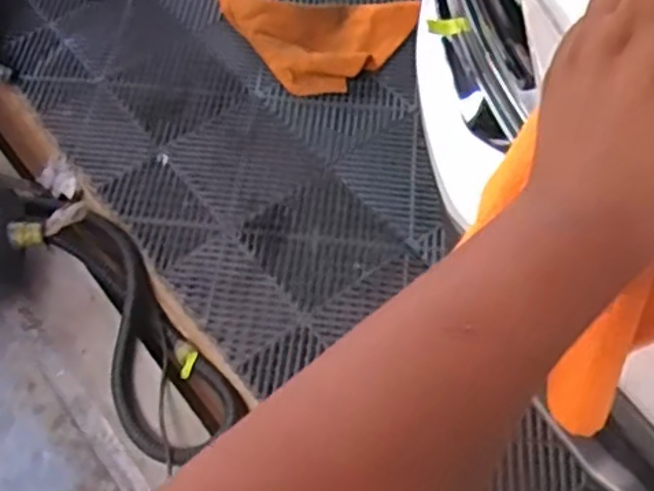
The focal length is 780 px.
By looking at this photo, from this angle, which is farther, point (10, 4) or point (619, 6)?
point (10, 4)

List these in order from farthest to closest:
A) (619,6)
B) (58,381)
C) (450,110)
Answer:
(58,381) > (450,110) > (619,6)

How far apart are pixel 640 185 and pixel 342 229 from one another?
0.909 meters

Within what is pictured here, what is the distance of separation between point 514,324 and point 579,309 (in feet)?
0.113

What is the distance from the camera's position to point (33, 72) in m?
1.400

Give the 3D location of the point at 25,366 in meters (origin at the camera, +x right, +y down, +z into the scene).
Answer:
(-0.447, 0.180, 1.136)

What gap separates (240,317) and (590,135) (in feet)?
2.775

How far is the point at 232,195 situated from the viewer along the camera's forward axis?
1.260 m

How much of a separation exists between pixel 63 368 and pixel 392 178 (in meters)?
0.591

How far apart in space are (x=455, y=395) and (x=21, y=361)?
0.960 m

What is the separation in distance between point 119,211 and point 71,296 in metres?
0.161

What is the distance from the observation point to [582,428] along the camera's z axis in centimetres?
52.9

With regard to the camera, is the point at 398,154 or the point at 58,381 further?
the point at 398,154

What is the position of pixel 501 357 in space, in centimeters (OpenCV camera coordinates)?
(7.4, 4.7, 34.1)

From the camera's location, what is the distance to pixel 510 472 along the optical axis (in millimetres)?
1037

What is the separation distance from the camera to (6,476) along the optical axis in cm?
105.0

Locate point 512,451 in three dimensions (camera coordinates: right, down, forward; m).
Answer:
(0.237, 0.265, 1.039)

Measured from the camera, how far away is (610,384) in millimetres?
509

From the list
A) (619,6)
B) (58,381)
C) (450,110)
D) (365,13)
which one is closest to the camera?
(619,6)

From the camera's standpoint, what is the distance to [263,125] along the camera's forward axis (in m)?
1.345

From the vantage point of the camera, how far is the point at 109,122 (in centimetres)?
135.3

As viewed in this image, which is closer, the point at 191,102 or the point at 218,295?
the point at 218,295

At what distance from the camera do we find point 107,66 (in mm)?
1429
